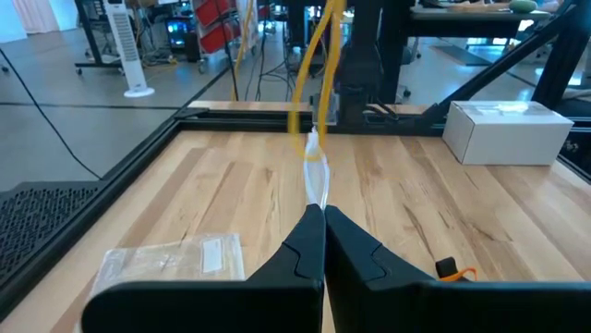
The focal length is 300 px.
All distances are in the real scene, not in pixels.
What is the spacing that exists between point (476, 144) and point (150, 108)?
2828mm

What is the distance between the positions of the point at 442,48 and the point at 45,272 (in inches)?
219.02

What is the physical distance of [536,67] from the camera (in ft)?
11.384

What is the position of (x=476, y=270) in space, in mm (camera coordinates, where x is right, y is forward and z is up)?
(197, 328, -111)

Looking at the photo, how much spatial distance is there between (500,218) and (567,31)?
35.7cm

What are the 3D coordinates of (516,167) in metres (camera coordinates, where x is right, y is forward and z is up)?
(0.373, 0.506, 0.003)

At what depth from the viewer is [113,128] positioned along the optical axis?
7.804ft

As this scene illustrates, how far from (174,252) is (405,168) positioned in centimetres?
37.5

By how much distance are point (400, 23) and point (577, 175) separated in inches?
23.48

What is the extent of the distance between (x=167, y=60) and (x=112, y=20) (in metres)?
1.298

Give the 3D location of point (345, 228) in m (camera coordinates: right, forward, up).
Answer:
(0.013, 0.084, -0.017)

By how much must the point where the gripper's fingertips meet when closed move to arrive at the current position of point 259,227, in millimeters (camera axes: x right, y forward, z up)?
(-61, 279, -55)

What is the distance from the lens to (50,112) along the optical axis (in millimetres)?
2670

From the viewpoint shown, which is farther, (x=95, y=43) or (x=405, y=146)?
(x=95, y=43)

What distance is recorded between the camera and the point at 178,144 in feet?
1.923

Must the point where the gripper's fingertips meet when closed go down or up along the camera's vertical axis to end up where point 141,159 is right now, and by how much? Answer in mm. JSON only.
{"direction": "up", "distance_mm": 36}

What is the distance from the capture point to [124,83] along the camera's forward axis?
3.400 m

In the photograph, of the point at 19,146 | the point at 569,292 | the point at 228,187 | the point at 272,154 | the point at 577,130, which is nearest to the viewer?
the point at 569,292

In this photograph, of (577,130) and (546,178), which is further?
(577,130)

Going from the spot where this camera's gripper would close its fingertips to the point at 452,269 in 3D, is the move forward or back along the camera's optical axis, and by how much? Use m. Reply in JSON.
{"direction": "forward", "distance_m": 0.201}

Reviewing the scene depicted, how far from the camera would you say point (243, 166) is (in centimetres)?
51.7

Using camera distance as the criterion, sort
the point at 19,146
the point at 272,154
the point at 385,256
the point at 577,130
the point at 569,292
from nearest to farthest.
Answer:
the point at 569,292, the point at 385,256, the point at 272,154, the point at 577,130, the point at 19,146

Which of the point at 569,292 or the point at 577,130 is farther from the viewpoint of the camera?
the point at 577,130

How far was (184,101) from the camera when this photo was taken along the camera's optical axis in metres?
2.907

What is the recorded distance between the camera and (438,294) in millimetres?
36

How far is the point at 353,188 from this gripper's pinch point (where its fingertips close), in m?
0.358

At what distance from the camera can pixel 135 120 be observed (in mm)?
2506
